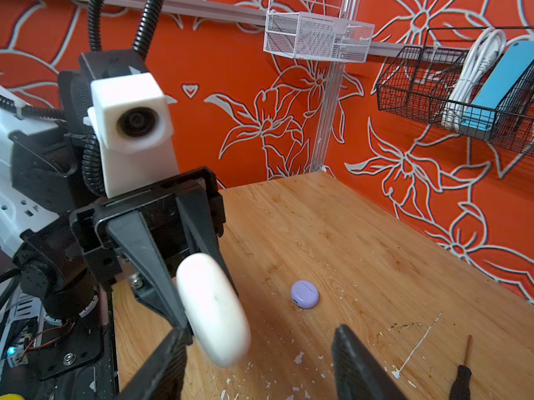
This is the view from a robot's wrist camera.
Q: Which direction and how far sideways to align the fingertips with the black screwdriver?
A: 279 millimeters right
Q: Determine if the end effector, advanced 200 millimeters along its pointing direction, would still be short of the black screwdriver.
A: Nope
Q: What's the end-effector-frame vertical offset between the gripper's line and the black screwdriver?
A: 290 millimeters down
